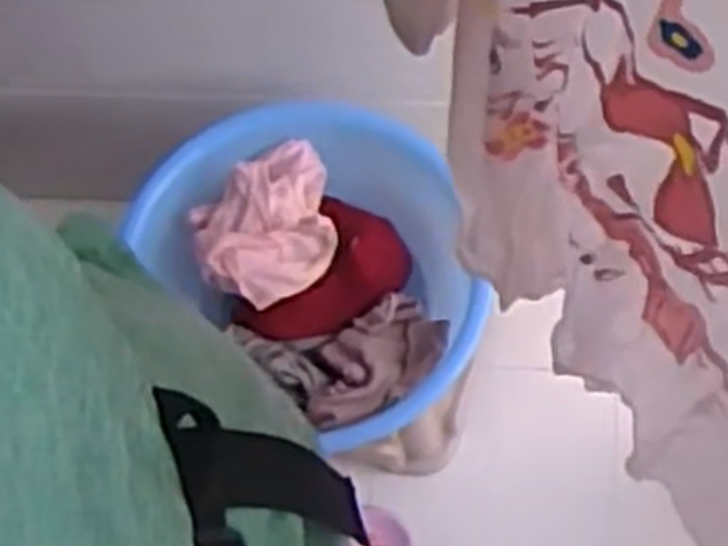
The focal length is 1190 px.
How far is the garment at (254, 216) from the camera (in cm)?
121.4
